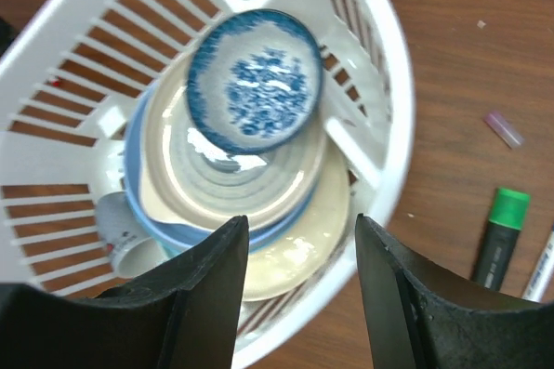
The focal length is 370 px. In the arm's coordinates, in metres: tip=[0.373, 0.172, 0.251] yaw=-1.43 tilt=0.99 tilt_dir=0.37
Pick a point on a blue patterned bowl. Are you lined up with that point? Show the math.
Blue patterned bowl: pixel (256, 72)
Where the gripper would land, going straight down: (377, 212)
Error right in the image ≈ -0.097 m
Error up in the image ≈ 0.128 m
Image right, in the arm's axes = (cos(yaw), sin(yaw)) = (cos(-1.43), sin(-1.43)) = (0.140, -0.990)
Image up, in the arm's axes = (-sin(yaw), cos(yaw)) = (0.990, 0.140)
Move = error right · image right + error up · image up = -0.097 · (0.140, -0.990) + 0.128 · (0.990, 0.140) = (0.113, 0.114) m
Goal = tip + move = (0.373, 0.172) + (0.113, 0.114) = (0.486, 0.286) m
Length of the move = √(0.113² + 0.114²) = 0.161 m
Lined up (within 0.02 m)? 0.161 ≥ 0.02, so no
